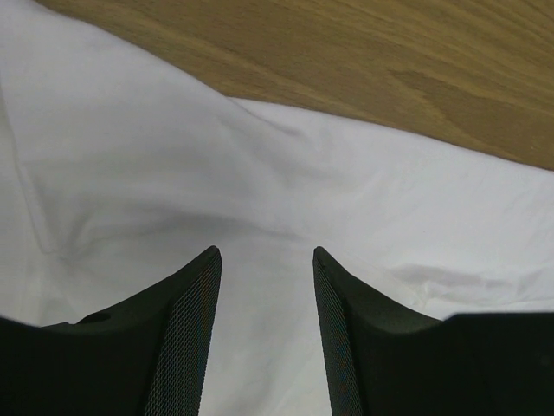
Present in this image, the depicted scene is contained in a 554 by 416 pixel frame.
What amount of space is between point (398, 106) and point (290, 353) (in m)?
0.169

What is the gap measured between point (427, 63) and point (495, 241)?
0.476 feet

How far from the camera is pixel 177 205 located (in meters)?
0.174

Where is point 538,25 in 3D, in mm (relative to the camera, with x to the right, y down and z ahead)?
(182, -131, 236)

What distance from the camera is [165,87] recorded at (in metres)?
0.161

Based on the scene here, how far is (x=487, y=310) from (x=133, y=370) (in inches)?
11.64

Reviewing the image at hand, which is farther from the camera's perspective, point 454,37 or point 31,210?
point 454,37

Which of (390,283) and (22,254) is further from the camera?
(390,283)

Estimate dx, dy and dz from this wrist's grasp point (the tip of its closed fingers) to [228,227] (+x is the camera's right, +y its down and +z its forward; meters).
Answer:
(-0.021, -0.010, 0.036)

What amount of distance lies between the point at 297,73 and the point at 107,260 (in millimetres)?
137

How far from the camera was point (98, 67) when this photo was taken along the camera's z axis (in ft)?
0.491

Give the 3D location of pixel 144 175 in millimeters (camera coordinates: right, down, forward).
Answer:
(-66, -18, 165)

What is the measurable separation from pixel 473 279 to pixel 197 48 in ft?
0.823

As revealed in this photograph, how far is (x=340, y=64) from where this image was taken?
19.0 centimetres

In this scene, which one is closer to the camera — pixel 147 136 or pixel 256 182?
pixel 147 136

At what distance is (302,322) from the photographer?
8.40 inches

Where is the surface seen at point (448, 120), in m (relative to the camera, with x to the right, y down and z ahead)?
(0.114, -0.061, 0.225)

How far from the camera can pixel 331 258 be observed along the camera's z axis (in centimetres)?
12.8

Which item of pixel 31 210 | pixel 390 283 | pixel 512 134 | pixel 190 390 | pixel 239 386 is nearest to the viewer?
pixel 190 390

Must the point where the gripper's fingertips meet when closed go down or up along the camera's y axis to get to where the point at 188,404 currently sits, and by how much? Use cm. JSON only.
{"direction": "down", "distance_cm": 3.7}

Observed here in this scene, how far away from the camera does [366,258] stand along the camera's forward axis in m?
0.218

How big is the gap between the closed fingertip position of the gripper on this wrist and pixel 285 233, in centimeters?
5.0

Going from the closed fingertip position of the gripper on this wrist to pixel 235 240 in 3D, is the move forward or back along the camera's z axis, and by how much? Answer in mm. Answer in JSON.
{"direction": "forward", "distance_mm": 39}

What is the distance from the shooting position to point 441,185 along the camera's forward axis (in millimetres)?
230

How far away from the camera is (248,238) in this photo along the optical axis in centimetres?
19.1

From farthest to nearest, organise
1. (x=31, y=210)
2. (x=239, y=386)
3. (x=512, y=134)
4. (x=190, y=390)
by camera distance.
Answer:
(x=512, y=134)
(x=239, y=386)
(x=31, y=210)
(x=190, y=390)

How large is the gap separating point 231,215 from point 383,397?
0.446 feet
